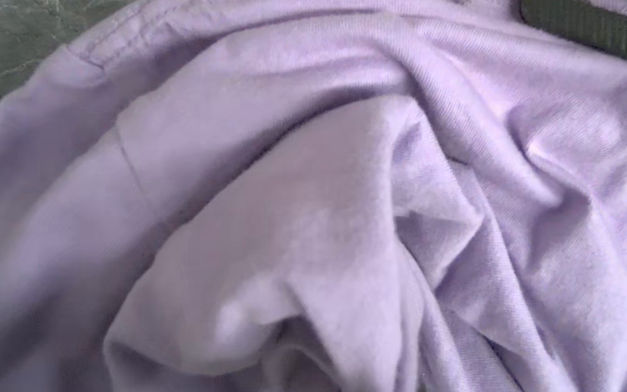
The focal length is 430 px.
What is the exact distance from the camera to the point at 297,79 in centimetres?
10.3

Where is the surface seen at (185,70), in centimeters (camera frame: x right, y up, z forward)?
(-3.0, 2.8, 10.5)

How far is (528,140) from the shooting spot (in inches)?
4.41

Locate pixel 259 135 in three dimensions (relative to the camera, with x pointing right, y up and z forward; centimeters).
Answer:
(-1.2, 1.4, 10.7)

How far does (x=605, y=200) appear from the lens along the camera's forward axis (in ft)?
0.370

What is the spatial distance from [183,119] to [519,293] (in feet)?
0.318

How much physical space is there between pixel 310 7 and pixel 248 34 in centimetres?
1.7

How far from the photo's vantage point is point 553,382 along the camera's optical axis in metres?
0.119

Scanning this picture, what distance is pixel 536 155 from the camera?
11.3 cm

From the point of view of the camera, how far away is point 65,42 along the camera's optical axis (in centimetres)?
18.9

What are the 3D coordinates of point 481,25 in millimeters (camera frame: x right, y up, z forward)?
(46, 44, 107)

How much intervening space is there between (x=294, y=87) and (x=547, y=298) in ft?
0.293

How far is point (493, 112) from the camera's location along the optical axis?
11.3cm

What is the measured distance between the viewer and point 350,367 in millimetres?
77

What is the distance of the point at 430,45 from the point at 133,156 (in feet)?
0.252

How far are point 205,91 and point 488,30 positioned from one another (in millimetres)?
75

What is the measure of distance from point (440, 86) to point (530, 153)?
34mm

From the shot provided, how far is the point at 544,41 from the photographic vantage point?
10.5 centimetres
